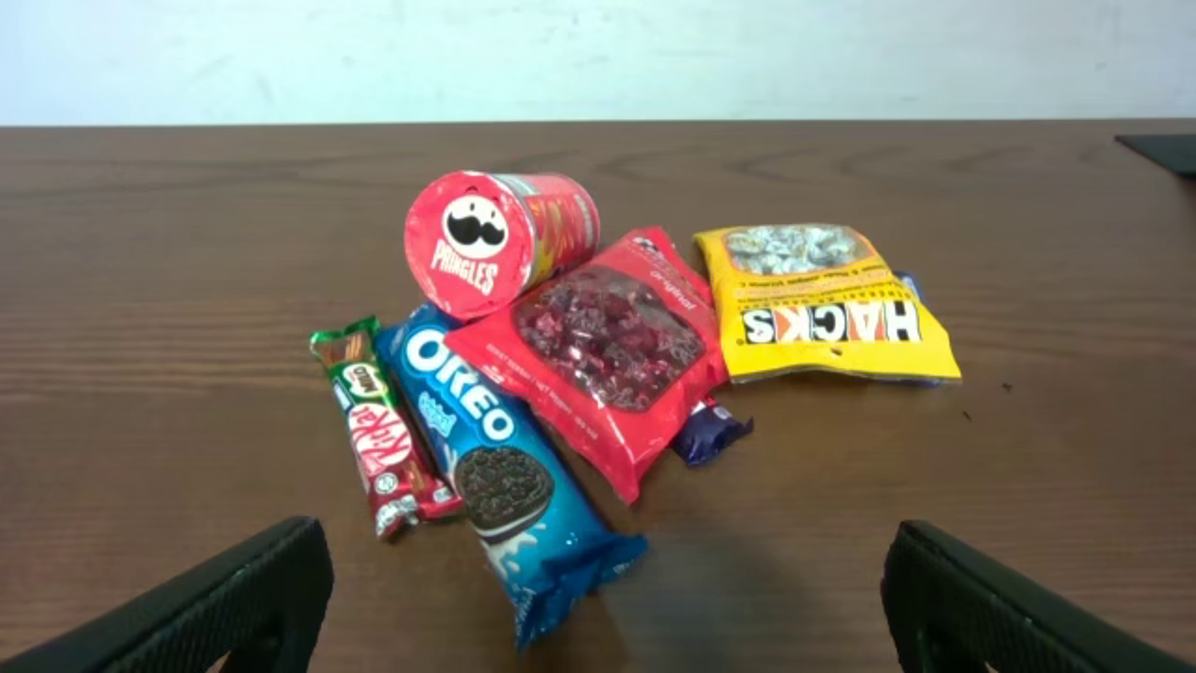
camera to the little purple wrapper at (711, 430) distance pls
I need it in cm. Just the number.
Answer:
27.9
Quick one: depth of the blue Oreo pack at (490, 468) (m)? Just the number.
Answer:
0.232
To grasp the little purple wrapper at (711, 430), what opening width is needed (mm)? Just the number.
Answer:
32
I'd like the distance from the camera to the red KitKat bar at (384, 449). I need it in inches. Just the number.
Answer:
10.3
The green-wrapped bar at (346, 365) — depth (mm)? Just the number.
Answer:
297
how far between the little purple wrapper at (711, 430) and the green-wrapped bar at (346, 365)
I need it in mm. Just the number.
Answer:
178
